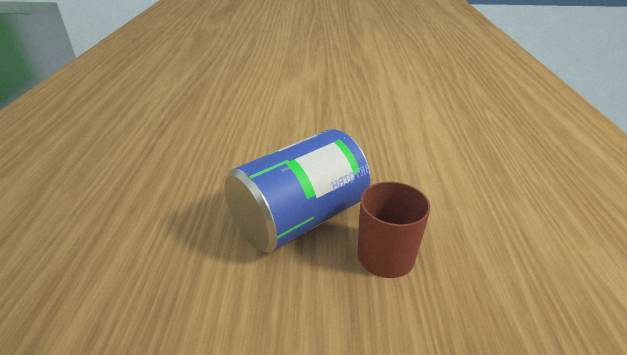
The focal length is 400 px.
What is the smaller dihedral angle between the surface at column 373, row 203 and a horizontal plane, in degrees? 88
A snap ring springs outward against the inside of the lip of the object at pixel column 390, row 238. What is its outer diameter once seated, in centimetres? 4.9
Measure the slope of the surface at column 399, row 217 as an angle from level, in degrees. 88
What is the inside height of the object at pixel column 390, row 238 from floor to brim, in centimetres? 5.6
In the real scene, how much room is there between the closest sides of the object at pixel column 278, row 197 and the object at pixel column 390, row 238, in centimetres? 1.9
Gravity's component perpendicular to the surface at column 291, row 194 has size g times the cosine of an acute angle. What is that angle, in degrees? 49
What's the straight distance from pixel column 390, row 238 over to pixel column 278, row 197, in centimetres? 8.7
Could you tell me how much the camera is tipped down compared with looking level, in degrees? 36
